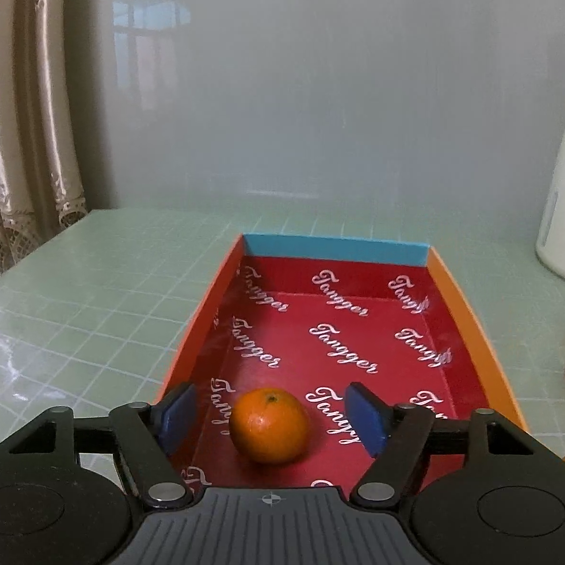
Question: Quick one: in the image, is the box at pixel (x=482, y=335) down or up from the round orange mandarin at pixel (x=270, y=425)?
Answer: up

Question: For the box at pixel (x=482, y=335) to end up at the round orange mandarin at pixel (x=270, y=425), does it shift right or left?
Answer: left

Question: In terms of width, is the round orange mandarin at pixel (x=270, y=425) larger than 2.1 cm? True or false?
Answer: true

